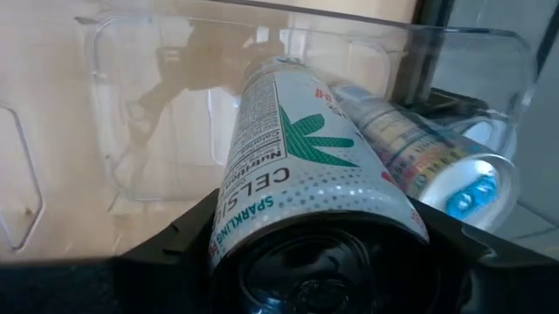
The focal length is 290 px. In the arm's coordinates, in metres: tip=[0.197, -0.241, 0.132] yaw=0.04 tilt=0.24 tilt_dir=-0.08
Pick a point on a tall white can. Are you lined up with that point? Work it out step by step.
Tall white can: pixel (297, 166)
Spot straight below the gripper: (305, 205)
Gap right in the image: about -0.012 m
Gap up in the image: about 0.027 m
Image right, in the arm's axes = (cos(yaw), sin(yaw)) = (cos(0.04), sin(0.04)) = (0.999, 0.040)
Image up, in the arm's axes = (-sin(yaw), cos(yaw)) = (-0.040, 0.999)
Move = gap right * image right + gap up * image up = -0.012 * (0.999, 0.040) + 0.027 * (-0.040, 0.999) = (-0.013, 0.026) m
New position = tip + move = (0.197, -0.241) + (-0.013, 0.026) = (0.184, -0.215) m
Distance to move = sqrt((-0.013)^2 + 0.026^2) = 0.029 m
Lined up (within 0.02 m)? 0.029 >= 0.02, so no
